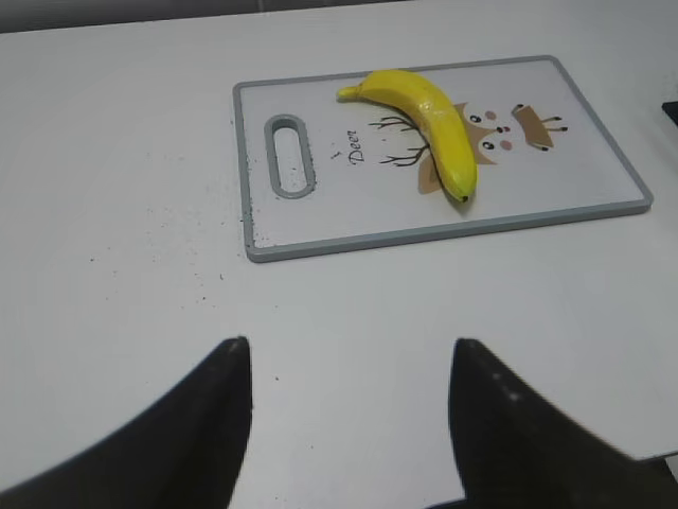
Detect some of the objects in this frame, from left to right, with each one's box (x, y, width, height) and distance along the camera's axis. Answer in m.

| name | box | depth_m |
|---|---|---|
| white cutting board | [234, 56, 418, 206] | 0.495 |
| yellow banana | [337, 70, 141, 133] | 0.491 |

